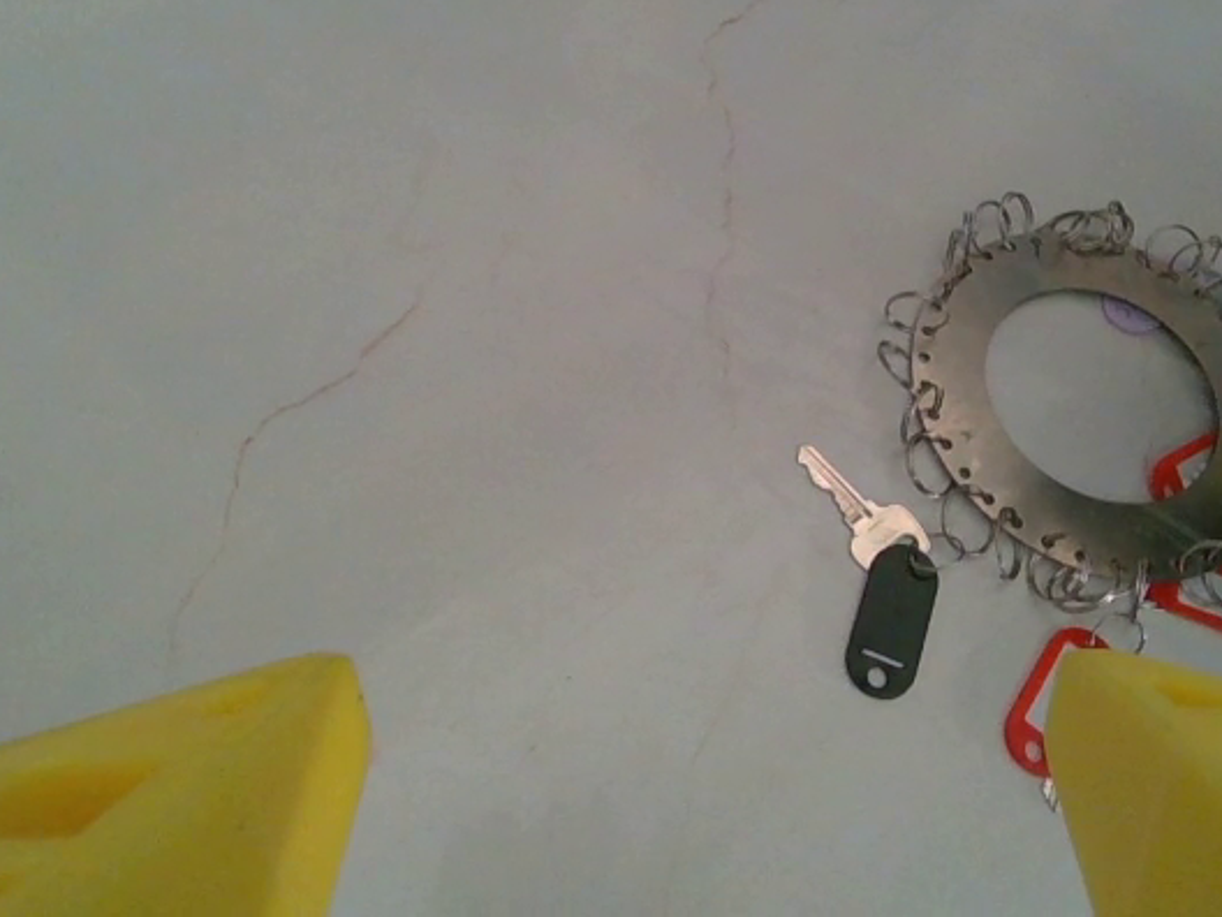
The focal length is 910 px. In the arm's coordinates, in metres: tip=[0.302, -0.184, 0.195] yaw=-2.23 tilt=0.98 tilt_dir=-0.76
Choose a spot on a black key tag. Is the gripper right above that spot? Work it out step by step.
Black key tag: pixel (894, 621)
Going straight down, the gripper lands at: (619, 813)
Offset right in the image ~ 0.083 m
Offset up in the image ~ 0.053 m
Image right, in the arm's axes = (cos(yaw), sin(yaw)) = (cos(-2.23), sin(-2.23)) = (-0.612, -0.790)
Image up, in the arm's axes = (-sin(yaw), cos(yaw)) = (0.790, -0.612)
Move = offset right * image right + offset up * image up = 0.083 * (-0.612, -0.790) + 0.053 * (0.790, -0.612) = (-0.009, -0.098) m
Target = tip + move = (0.302, -0.184) + (-0.009, -0.098) = (0.293, -0.282) m
Distance to move = sqrt((-0.009)**2 + (-0.098)**2) = 0.098 m
Lined up (within 0.02 m)? 0.098 >= 0.02, so no
